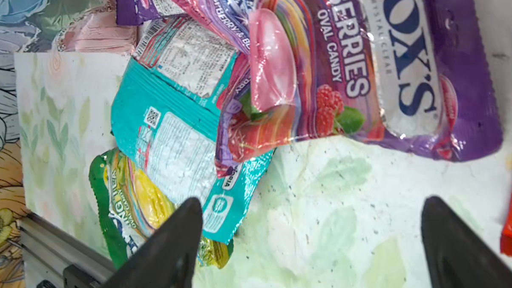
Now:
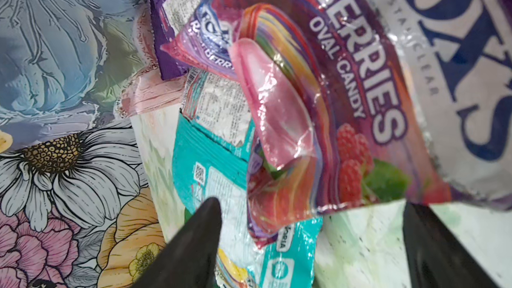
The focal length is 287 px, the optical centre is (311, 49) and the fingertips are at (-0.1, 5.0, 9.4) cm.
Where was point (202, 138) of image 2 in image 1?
[163, 85]
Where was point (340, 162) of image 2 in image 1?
[317, 108]
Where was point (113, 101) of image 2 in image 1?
[58, 30]
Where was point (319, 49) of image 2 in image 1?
[318, 31]
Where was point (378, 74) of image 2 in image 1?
[356, 56]
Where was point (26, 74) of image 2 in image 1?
out of view
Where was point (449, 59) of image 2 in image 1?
[400, 55]
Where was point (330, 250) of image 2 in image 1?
[258, 198]
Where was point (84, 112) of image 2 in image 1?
[23, 33]
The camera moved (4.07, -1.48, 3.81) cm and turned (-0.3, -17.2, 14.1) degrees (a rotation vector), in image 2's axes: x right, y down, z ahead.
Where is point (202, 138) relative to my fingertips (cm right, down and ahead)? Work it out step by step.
Match in image 1: (163, 85)
Lens distortion: small
With the camera's turn undone = (163, 85) rotated by (0.3, 17.2, -14.1) degrees = (271, 102)
Parallax in x = 271 − 202 = 69 px
Pixels from centre = 271 − 311 = -40 px
Depth = (focal length × move right − pixels from centre × move ahead) / parallax = (287 × 4.07 − (-40) × 3.81) / 69 = (1168.09 − (-152.4)) / 69 = 1320.49 / 69 = 19.1 cm
Right of the camera ≈ -7.2 cm
Down from the camera ≈ 5.5 cm
From the fingertips = (right, down, depth) − fingertips = (-7.2, 5.5, 19.1) − (-0.1, 5.0, 9.4) = (-7.1, 0.5, 9.7) cm
Is that point where the fingertips would close? no
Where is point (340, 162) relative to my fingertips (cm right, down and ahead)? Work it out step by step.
Match in image 1: (317, 108)
Lens distortion: small
With the camera's turn undone = (317, 108) rotated by (0.3, 17.2, -14.1) degrees = (421, 96)
Parallax in x = 421 − 340 = 81 px
Pixels from centre = 421 − 311 = 110 px
Depth = (focal length × move right − pixels from centre × move ahead) / parallax = (287 × 4.07 − 110 × 3.81) / 81 = (1168.09 − 419.1) / 81 = 748.99 / 81 = 9.2 cm
Right of the camera ≈ 0.9 cm
Down from the camera ≈ 3.4 cm
From the fingertips = (right, down, depth) − fingertips = (0.9, 3.4, 9.2) − (-0.1, 5.0, 9.4) = (1.0, -1.6, -0.2) cm
Is that point where the fingertips would close? maybe
